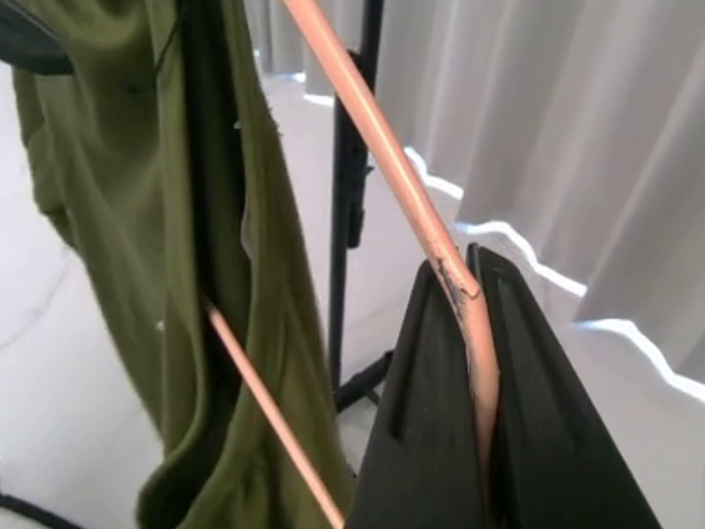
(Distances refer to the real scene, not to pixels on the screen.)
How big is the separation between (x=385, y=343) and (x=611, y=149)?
63.3 centimetres

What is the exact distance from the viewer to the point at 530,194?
4.682 ft

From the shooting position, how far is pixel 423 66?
153.5 centimetres

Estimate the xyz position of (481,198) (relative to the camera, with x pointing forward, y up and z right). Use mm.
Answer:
(1493, 172, 332)

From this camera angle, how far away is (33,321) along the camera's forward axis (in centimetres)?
127.6

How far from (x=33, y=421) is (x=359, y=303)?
67.6 cm

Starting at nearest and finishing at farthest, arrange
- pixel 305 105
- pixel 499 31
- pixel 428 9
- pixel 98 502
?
pixel 98 502, pixel 499 31, pixel 428 9, pixel 305 105

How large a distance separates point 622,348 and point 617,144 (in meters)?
0.483

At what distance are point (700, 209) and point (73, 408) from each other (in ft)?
4.086

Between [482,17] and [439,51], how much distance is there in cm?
18.8

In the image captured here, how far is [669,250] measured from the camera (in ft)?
3.781

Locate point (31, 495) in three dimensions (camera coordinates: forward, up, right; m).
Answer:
(1.022, -0.386, -0.532)

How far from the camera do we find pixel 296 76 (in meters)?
1.975

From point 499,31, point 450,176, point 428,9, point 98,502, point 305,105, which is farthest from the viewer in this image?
point 305,105

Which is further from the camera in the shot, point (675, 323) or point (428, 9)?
point (428, 9)

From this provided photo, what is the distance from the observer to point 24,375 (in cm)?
118.3

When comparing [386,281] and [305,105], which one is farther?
[305,105]

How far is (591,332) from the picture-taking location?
4.419ft

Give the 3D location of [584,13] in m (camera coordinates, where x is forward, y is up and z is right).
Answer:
(1.092, 0.481, 0.444)

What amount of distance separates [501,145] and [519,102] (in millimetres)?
118

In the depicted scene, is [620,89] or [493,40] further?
[493,40]

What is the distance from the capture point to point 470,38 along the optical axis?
1346mm

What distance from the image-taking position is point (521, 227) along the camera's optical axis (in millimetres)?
1501
